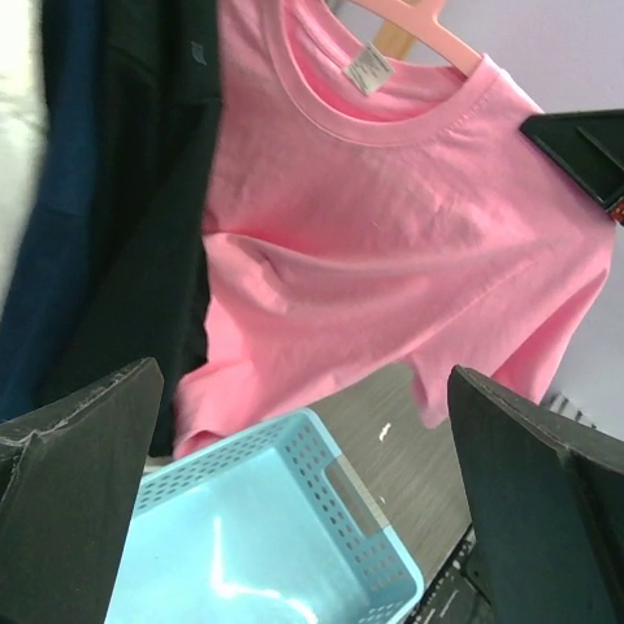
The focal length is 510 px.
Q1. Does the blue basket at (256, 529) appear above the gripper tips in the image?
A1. No.

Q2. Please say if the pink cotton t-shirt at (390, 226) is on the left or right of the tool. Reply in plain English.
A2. In this image, the pink cotton t-shirt sits on the gripper's right.

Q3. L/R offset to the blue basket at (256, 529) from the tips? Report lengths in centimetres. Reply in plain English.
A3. With respect to the gripper tips, the lateral displacement of the blue basket is 5.3cm to the left.

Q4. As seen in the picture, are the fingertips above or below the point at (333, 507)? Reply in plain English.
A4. In the picture, the fingertips are above the point at (333, 507).

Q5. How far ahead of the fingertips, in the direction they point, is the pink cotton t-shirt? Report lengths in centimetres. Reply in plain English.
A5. The along-axis distance from the fingertips to the pink cotton t-shirt works out to 24.9cm.

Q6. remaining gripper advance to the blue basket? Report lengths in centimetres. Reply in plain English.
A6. Counting only the direction the gripper points, the blue basket is ahead of the jaw tips by 7.6cm.

